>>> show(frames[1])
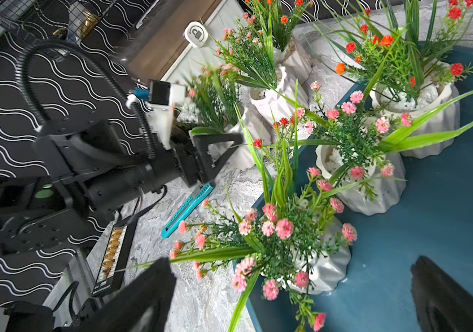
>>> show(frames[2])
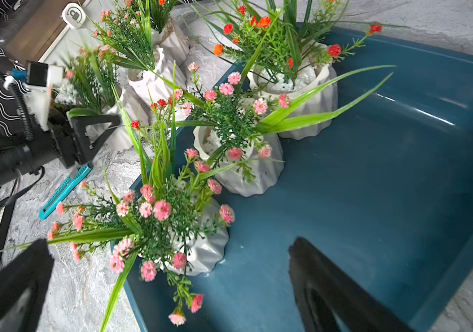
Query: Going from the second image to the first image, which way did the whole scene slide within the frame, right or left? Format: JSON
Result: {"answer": "right"}
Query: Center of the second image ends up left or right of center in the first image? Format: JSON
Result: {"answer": "right"}
